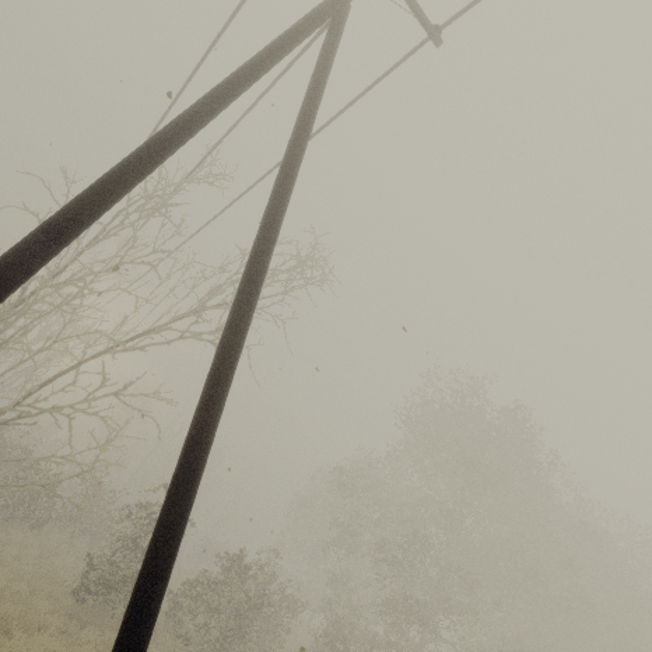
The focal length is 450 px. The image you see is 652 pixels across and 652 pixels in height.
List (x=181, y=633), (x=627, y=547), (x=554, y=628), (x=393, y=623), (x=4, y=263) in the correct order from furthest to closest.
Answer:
1. (x=627, y=547)
2. (x=554, y=628)
3. (x=393, y=623)
4. (x=181, y=633)
5. (x=4, y=263)

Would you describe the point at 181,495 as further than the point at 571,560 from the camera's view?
No

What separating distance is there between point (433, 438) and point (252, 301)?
23.3 metres

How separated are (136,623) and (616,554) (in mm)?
34425

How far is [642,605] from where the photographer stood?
961 inches

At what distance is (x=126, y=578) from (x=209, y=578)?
505 centimetres

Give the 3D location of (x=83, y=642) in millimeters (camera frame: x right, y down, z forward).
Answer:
(-6747, 8774, 13321)

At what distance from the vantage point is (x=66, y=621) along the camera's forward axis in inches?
526

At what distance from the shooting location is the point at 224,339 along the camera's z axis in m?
4.44

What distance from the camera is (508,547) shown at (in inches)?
1001

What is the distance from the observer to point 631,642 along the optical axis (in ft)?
75.0

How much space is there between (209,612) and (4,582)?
7.28 m

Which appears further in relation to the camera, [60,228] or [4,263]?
[60,228]

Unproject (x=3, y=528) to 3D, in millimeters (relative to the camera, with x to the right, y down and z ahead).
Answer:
(-13502, 8383, 19840)

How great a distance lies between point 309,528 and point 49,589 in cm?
2461

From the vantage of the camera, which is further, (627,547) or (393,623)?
(627,547)

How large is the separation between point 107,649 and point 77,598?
10.5ft

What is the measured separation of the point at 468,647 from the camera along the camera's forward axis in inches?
855

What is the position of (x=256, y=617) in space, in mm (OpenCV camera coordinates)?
(-2630, 11160, 18123)

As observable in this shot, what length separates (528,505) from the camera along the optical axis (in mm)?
26018

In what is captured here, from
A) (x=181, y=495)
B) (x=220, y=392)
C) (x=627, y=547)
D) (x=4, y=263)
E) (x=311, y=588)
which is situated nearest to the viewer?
(x=4, y=263)

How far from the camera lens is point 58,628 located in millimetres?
13054

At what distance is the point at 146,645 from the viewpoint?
12.3 ft
